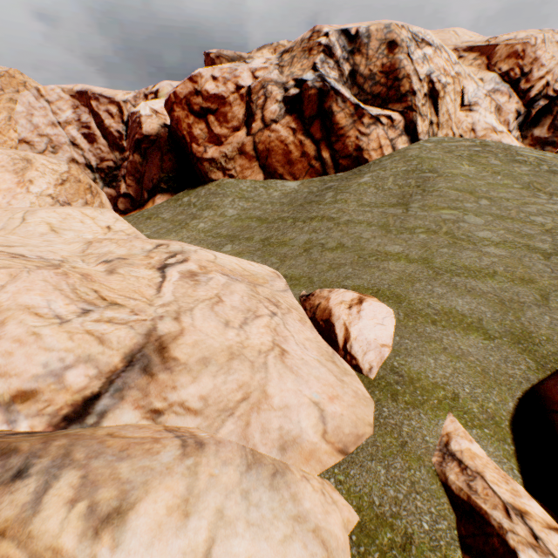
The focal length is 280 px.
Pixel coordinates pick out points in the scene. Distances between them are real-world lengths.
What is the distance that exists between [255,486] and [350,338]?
14.7ft

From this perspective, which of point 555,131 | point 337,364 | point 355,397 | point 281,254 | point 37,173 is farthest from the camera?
point 555,131

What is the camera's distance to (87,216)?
14.9 metres

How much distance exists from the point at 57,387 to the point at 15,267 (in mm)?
4004

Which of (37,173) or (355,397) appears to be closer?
(355,397)

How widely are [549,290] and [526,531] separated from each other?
307 inches

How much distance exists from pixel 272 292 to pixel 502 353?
22.5ft

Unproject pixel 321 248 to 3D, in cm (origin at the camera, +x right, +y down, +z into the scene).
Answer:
(211, -150, 1394)

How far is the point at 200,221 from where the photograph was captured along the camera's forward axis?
22.9m

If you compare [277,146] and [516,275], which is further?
[277,146]

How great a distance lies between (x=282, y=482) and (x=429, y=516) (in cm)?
228

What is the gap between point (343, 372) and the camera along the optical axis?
22.5ft

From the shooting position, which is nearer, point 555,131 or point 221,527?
point 221,527

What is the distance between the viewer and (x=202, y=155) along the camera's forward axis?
29641 mm

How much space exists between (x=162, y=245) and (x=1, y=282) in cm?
480

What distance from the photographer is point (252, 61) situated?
2967 cm

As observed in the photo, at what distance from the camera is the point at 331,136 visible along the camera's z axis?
27078mm

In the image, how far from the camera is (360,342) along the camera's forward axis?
754 cm

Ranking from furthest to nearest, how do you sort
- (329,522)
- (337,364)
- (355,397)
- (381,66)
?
1. (381,66)
2. (337,364)
3. (355,397)
4. (329,522)

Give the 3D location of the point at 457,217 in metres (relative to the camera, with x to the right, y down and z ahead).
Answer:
(9.22, -3.18, 14.42)

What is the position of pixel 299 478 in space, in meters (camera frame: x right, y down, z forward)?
(0.34, 3.29, 4.61)

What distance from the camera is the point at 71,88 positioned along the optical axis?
157 ft

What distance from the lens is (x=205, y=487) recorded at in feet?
12.4
